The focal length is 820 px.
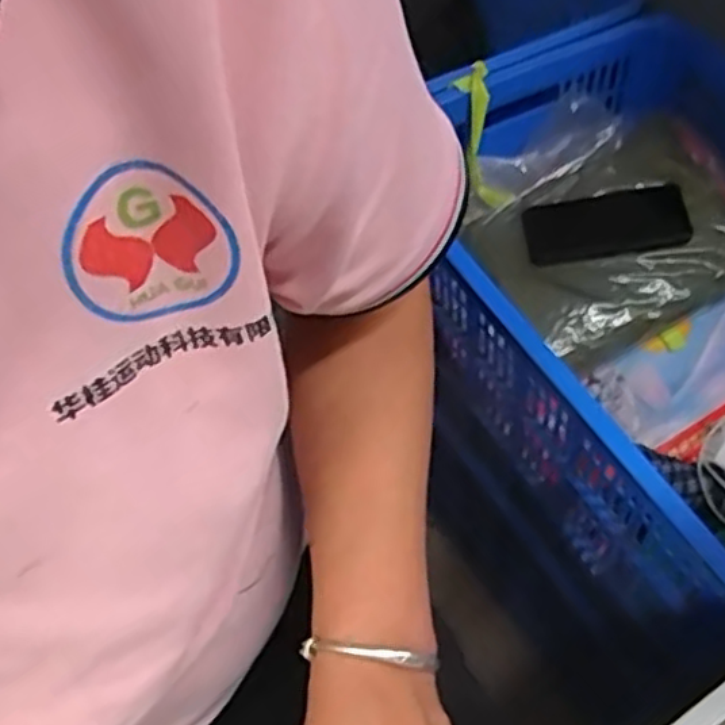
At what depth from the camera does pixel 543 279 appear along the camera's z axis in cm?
83.3

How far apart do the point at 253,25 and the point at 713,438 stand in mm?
696

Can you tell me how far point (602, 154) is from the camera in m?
0.893

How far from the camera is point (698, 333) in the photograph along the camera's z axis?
837 mm

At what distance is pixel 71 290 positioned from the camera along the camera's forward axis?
0.734ft

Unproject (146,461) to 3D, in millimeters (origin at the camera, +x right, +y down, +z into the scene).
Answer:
(-64, 31, 261)

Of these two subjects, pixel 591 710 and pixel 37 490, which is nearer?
pixel 37 490

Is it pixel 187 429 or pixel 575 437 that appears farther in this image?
pixel 575 437

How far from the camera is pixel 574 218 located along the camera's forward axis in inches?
33.61

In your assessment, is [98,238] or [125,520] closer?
[98,238]

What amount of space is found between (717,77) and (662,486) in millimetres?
506

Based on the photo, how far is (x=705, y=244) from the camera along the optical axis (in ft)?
2.660

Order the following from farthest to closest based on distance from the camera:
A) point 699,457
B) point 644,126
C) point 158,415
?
1. point 644,126
2. point 699,457
3. point 158,415

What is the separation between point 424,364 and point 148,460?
0.589 ft

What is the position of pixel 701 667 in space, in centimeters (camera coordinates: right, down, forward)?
(27.8, 25.1, 62.9)

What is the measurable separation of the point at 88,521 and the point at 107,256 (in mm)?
84

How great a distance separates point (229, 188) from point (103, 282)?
4.1 centimetres

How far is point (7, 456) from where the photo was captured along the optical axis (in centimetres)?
23.4

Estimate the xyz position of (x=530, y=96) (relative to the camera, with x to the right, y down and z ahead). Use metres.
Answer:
(0.194, -0.301, 0.936)

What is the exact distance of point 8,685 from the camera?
0.929 ft

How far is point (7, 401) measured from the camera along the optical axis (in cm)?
22.7

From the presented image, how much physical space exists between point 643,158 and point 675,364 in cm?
23.3

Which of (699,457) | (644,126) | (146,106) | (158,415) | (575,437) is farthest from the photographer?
(644,126)
